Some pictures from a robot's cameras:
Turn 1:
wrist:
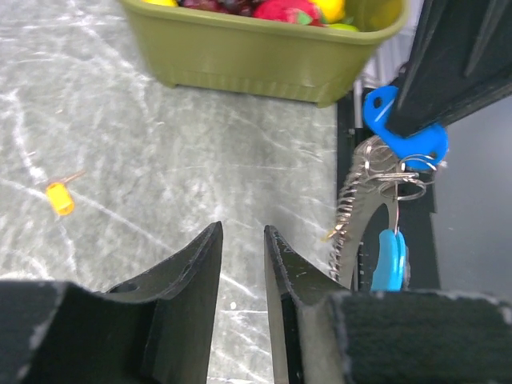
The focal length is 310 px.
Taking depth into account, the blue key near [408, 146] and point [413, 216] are 14.6 inches apart.
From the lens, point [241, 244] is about 17.0 inches away.
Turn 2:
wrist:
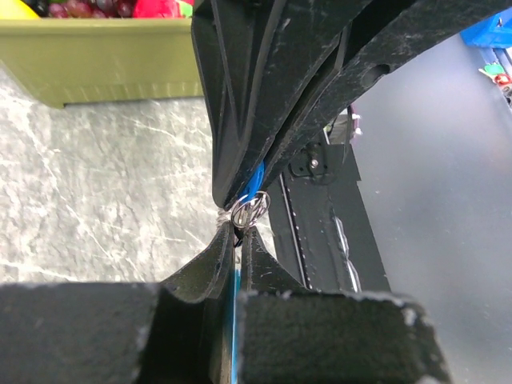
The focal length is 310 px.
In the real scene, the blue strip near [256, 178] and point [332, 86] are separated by 1.7 inches, point to point.
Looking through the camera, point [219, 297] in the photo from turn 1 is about 15.9 inches away.
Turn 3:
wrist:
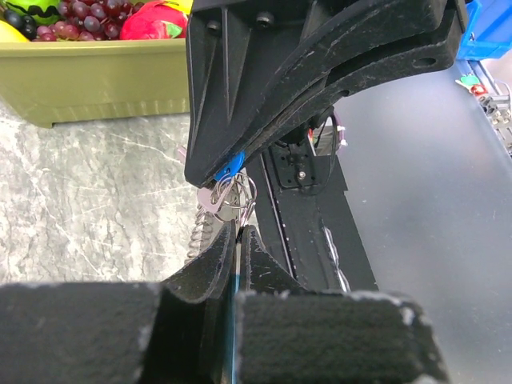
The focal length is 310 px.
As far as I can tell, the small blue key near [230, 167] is 5.7 inches from the camera.
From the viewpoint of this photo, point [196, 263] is 3.8 inches away.
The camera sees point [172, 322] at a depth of 1.6 inches.
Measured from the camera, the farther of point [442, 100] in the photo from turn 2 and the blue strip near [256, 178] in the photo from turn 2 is point [442, 100] in the photo from turn 2.
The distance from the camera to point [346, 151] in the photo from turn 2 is 19.8 inches.
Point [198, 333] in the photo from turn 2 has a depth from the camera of 2.0 inches.
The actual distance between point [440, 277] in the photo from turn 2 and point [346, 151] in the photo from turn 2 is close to 9.3 inches.
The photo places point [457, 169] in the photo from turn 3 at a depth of 22.6 inches.
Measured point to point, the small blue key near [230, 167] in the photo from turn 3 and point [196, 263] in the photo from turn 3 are 2.4 inches apart.
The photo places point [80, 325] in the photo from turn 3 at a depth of 1.2 inches.
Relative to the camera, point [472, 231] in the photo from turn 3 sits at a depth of 20.7 inches.
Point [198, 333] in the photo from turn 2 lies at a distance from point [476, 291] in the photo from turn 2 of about 21.7 inches.
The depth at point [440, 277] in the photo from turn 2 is 18.2 inches.
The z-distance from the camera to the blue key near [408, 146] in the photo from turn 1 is 5.7 inches.
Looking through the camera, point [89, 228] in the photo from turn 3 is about 16.1 inches away.
